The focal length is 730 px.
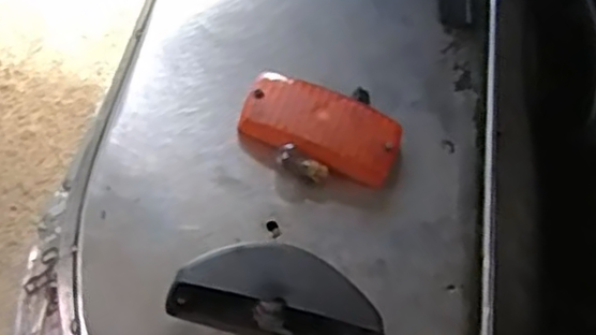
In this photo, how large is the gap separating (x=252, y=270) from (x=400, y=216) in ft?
0.646

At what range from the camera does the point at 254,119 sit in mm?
623

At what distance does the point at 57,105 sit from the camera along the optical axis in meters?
1.740

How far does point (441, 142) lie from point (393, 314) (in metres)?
0.178

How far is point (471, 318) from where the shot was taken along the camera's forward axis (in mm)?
586

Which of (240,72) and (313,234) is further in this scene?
(240,72)

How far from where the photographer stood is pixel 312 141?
0.619 m

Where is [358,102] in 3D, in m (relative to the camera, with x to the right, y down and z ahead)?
(0.051, -0.057, 0.651)

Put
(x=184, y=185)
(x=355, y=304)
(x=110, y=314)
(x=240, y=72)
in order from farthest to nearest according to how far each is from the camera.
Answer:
(x=240, y=72)
(x=184, y=185)
(x=110, y=314)
(x=355, y=304)

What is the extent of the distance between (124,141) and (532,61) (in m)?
0.501

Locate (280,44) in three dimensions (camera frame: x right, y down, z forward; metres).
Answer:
(-0.018, -0.118, 0.700)

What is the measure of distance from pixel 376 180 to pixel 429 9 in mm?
225

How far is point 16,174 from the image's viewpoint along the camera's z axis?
5.268ft

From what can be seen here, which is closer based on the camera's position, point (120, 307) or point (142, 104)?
point (120, 307)

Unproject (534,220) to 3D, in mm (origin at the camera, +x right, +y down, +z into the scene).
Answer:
(248, 56, 824)

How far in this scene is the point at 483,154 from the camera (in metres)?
0.676

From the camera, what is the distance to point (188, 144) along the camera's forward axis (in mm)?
614

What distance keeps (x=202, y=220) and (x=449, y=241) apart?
202 millimetres

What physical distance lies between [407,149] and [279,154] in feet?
0.401

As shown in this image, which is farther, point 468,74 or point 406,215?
point 468,74

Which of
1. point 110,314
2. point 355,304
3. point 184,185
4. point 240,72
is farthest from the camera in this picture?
point 240,72

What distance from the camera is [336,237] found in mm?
597

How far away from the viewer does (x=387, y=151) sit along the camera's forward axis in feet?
2.087
